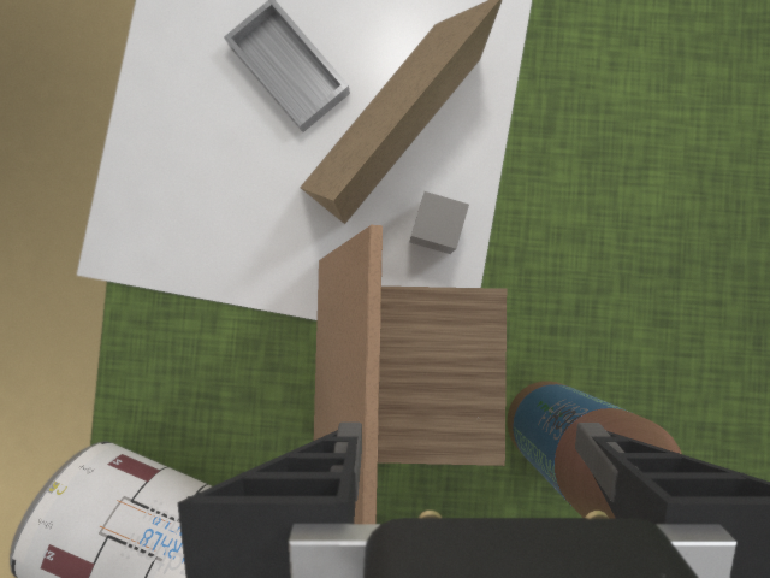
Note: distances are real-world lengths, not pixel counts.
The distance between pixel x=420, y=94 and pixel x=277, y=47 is 124 millimeters.
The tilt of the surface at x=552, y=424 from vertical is 0°.
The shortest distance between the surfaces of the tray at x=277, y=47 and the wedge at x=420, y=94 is 14 millimeters.
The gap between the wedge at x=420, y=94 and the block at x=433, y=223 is 29 millimeters.
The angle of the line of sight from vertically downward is 3°.
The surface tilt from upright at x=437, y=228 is 90°.
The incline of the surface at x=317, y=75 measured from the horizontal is 1°.
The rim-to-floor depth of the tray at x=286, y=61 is 8 millimeters.
